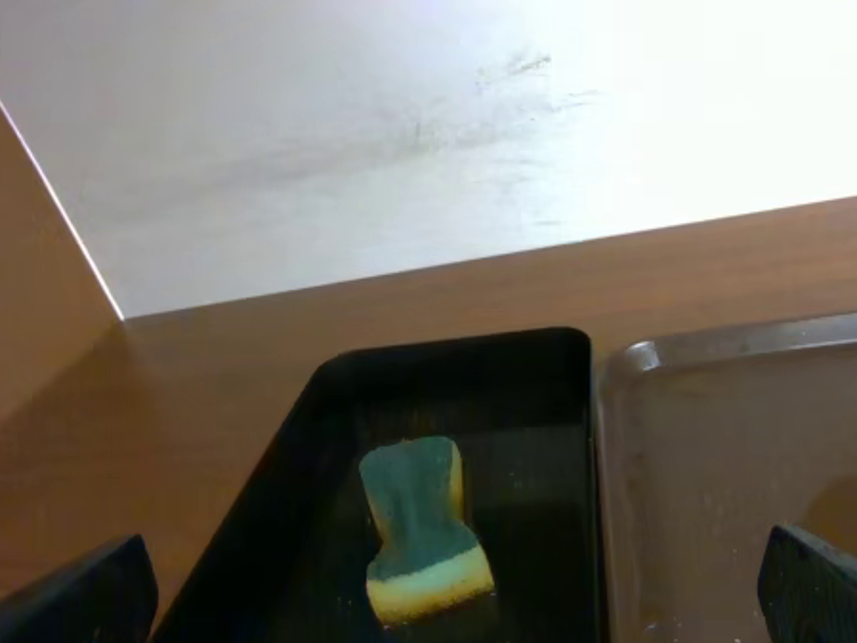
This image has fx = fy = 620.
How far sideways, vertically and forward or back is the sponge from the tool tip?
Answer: Move 1.6 centimetres to the left, 15.0 centimetres down and 14.2 centimetres forward.
